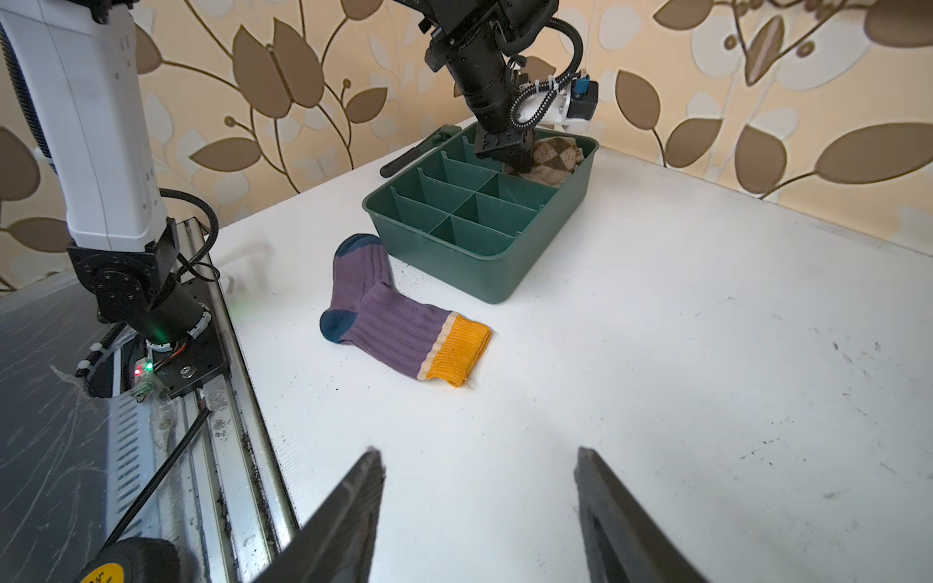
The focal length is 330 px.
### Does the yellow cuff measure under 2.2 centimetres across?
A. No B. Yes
A

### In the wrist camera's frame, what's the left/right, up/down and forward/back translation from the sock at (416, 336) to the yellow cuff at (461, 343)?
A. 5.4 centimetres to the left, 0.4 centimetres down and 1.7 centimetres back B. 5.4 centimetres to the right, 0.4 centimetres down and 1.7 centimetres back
B

